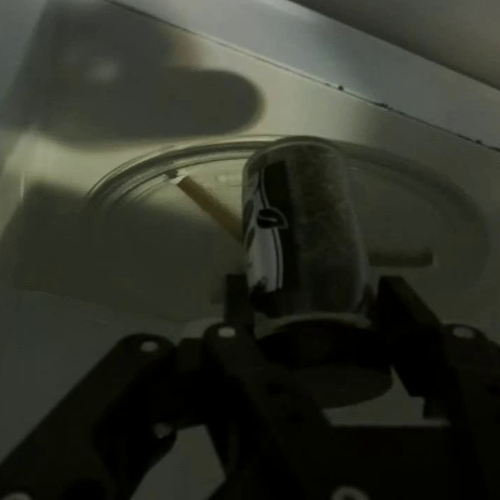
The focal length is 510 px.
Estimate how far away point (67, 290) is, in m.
0.486
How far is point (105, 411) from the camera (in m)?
0.096
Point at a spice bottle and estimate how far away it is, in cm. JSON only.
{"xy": [317, 223], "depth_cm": 17.1}
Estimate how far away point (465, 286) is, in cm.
38.0
